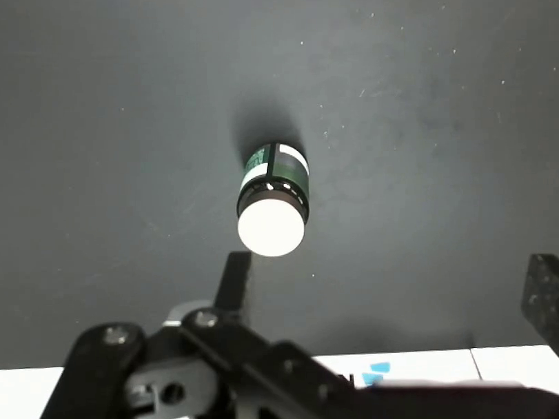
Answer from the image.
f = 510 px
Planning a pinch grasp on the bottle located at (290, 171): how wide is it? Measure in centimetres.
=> 6.1 cm
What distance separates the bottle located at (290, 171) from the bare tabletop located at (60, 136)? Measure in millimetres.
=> 237 mm
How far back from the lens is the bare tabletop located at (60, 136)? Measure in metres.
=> 0.499 m
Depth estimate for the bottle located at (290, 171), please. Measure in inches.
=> 17.7 in
